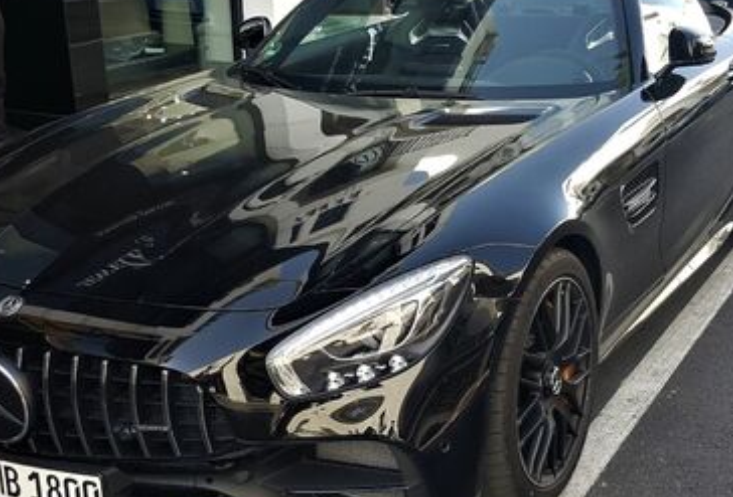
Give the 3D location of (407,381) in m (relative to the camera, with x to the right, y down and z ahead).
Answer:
(0.10, 0.30, 2.58)

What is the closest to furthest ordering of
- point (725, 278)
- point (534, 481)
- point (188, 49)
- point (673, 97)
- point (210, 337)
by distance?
point (210, 337) < point (534, 481) < point (673, 97) < point (725, 278) < point (188, 49)

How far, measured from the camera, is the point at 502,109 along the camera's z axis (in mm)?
3686

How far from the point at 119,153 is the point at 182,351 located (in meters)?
1.16

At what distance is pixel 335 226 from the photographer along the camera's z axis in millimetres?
2849

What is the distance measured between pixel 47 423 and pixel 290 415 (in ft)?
1.93

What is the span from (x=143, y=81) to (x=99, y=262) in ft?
20.2

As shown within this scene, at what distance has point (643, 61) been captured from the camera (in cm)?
399

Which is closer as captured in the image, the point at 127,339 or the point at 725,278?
the point at 127,339

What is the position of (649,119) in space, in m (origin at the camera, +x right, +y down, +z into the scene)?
(0.96, -0.44, 3.78)

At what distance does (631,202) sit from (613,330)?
415 mm

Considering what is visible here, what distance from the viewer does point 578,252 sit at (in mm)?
3255

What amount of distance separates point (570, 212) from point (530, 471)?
0.72 m

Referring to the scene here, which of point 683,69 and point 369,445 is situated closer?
point 369,445

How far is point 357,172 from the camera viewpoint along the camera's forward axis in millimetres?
3188

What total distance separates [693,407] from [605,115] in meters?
1.05

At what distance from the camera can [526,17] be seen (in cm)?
411

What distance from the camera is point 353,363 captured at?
8.37ft

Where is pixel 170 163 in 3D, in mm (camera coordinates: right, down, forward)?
(-581, -251, 3365)

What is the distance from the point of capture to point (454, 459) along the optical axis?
8.87 ft

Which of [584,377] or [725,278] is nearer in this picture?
[584,377]

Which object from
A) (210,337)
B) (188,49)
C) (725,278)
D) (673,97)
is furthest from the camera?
(188,49)

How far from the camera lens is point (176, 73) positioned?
9.01 m
